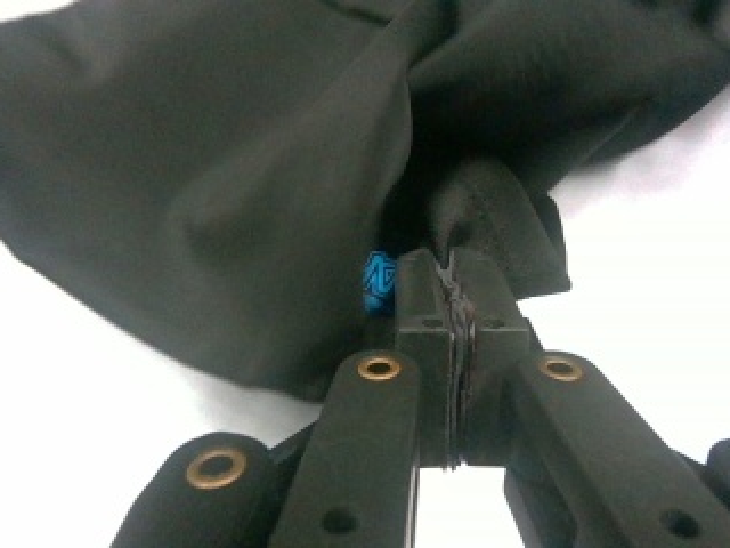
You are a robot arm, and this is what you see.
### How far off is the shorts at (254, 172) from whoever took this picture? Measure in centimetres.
16.1cm

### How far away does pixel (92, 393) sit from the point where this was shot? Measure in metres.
0.156m

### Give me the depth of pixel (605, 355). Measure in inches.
5.8in

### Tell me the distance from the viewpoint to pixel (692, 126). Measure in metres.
0.195m

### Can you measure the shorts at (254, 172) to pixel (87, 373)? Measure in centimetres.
8.2cm

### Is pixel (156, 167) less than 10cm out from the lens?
no

